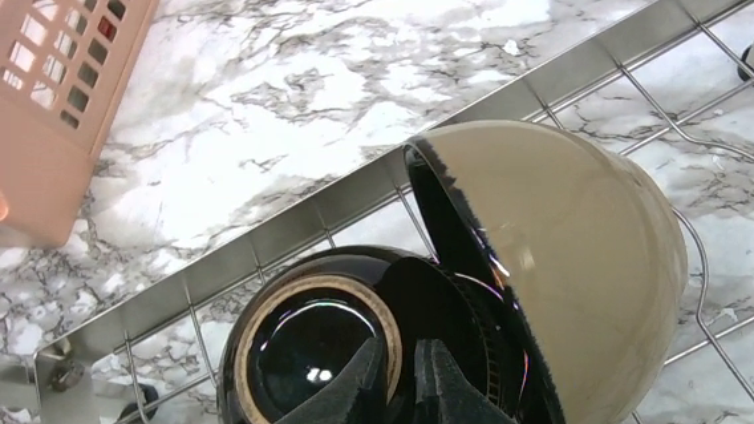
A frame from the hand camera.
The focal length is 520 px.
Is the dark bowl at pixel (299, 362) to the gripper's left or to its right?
left

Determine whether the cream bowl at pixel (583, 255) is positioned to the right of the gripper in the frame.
yes

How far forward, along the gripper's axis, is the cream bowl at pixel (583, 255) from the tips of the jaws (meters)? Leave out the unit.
0.008

